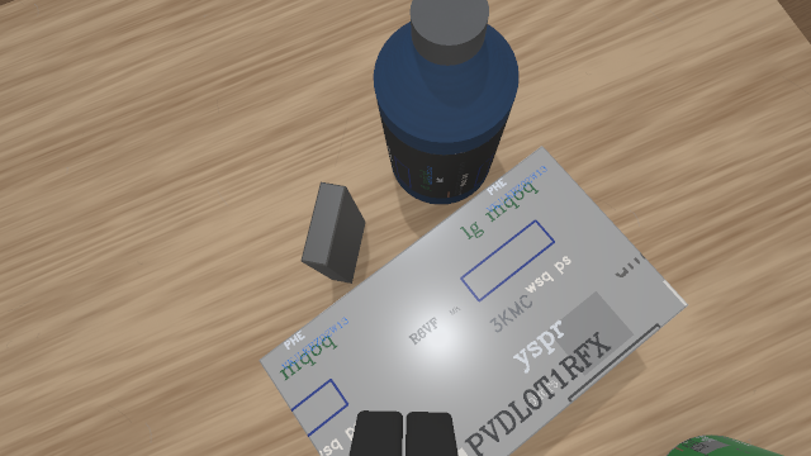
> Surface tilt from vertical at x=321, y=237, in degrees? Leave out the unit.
90
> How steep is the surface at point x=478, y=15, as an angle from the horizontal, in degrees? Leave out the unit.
0
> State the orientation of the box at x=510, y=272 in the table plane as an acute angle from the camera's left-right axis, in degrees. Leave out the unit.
37
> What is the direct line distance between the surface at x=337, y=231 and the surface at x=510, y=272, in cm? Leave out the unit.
9
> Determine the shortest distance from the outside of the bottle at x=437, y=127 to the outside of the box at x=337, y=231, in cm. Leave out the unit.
3
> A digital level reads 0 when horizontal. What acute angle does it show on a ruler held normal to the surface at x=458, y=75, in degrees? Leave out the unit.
37
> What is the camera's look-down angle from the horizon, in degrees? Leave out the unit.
76
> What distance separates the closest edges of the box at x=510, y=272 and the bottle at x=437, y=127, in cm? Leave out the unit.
2
